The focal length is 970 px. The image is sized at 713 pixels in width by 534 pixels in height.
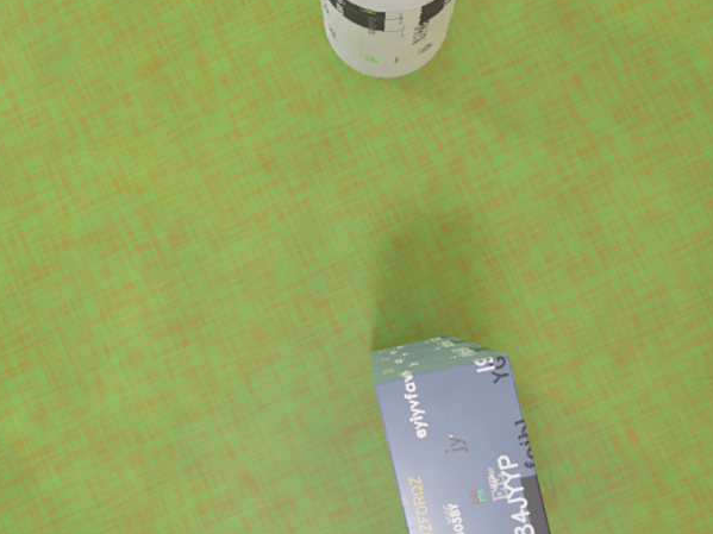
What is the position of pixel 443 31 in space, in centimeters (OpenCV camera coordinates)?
(5.7, -15.5, 64.5)

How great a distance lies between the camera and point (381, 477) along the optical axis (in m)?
0.68

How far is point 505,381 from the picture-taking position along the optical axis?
39.0 centimetres

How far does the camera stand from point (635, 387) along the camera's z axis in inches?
26.71

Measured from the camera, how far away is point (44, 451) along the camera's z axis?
68.0 cm

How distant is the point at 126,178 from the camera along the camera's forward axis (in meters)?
0.69

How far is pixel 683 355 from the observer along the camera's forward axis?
67.9cm

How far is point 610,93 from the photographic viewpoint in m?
0.69

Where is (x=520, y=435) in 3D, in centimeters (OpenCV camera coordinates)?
(6.5, 6.7, 38.9)

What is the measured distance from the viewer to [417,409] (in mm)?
390

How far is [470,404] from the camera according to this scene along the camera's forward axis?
1.279 feet

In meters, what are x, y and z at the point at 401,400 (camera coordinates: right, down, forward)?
(0.018, 0.053, 0.390)
